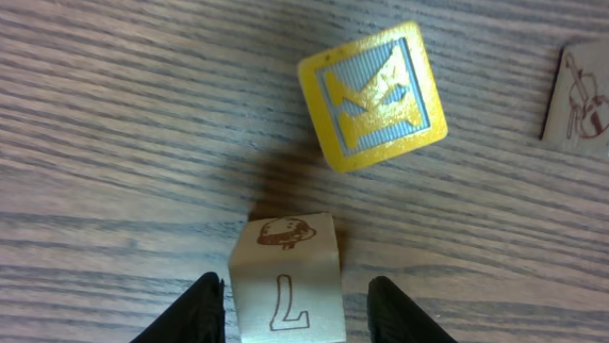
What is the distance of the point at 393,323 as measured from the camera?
2.80 inches

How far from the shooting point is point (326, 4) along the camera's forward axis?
10.6cm

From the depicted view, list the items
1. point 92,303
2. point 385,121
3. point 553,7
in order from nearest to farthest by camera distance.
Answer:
1. point 385,121
2. point 553,7
3. point 92,303

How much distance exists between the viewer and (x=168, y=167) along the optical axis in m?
0.118

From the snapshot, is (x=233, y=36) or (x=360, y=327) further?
(x=360, y=327)

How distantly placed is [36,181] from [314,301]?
4.13 inches

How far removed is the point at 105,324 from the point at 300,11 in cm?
13.5

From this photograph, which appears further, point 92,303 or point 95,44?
point 92,303

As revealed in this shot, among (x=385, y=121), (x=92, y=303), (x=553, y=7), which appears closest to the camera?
(x=385, y=121)

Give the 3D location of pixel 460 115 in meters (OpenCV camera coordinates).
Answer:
(0.051, -0.018, 0.113)

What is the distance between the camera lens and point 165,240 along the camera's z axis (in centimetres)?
12.4

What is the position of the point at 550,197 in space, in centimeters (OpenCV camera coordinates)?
(8.6, 0.9, 12.0)

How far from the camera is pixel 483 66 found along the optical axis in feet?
0.359

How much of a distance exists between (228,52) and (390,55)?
0.177ft

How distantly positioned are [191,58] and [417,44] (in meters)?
0.070

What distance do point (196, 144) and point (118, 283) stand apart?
0.203 feet

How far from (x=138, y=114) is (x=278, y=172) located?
5.0 centimetres

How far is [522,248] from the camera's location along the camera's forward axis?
12.4cm

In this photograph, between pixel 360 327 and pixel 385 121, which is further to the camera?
pixel 360 327

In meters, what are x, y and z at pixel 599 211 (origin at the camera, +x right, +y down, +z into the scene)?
(0.104, 0.014, 0.121)

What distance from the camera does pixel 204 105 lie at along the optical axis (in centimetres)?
11.3

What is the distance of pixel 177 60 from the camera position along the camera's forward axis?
11.0 centimetres

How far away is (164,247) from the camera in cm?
12.5
